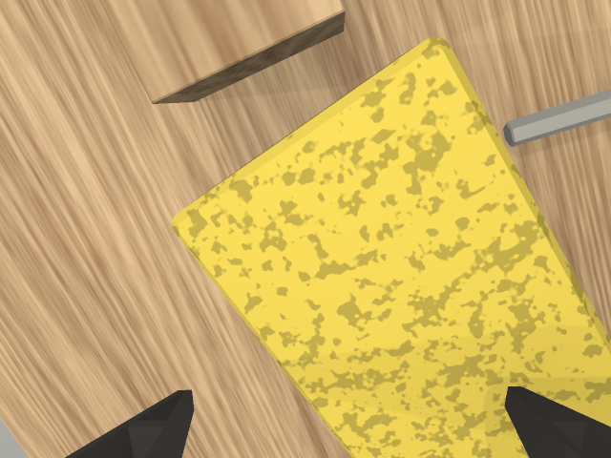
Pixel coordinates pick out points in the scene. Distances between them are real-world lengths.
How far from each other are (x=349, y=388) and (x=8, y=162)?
12.0 centimetres

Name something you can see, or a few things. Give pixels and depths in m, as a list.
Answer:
- sponge [404, 270]: 0.092 m

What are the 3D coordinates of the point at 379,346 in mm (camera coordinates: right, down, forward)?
(18, 28, 98)

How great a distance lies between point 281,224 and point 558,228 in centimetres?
8.3

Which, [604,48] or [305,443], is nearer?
[604,48]

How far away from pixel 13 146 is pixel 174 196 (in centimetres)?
5.0

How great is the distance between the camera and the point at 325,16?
81 mm

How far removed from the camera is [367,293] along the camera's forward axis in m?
0.094

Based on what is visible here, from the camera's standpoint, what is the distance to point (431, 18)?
4.12 inches

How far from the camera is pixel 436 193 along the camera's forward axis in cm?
8.6

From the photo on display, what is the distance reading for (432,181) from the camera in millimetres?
85

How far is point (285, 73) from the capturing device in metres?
0.111

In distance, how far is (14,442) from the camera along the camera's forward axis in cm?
123.5

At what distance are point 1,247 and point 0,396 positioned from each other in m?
0.061

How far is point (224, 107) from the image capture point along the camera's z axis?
4.54 inches

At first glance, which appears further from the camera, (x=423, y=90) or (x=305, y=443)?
(x=305, y=443)

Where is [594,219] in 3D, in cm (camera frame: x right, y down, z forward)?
(8.2, -0.3, 11.7)
